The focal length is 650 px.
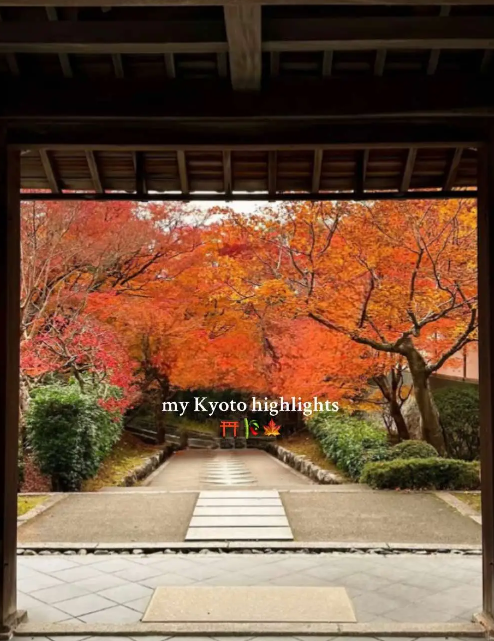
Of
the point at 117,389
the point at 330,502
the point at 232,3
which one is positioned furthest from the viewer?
the point at 117,389

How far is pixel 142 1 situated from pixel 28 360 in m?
8.36

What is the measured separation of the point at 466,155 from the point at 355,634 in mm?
3061

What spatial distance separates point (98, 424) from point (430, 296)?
5.66 meters

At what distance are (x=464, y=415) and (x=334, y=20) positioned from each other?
414 inches

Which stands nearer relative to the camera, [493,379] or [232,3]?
[232,3]

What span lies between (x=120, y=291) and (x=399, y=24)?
371 inches

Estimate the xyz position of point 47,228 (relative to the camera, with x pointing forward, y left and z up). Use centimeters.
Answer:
(1015, 312, 144)

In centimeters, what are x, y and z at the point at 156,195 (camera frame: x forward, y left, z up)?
(447, 62, 86)

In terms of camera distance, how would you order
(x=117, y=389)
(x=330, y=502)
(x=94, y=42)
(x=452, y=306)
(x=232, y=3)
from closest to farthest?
(x=232, y=3)
(x=94, y=42)
(x=330, y=502)
(x=452, y=306)
(x=117, y=389)

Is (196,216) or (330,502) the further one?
(196,216)

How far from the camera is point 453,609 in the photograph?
4.10 meters

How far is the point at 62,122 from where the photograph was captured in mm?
3724

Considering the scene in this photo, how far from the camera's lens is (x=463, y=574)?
493 cm

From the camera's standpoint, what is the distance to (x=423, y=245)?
380 inches

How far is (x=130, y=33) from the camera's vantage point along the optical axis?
3144mm

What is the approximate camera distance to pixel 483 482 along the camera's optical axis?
3.78 metres

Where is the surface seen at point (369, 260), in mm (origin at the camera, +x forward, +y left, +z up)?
(10063, -1908, 929)

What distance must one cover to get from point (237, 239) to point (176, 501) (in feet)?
17.2

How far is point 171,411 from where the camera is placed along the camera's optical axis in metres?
18.3

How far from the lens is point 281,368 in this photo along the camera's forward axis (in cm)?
1379

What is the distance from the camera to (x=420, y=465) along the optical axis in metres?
9.31
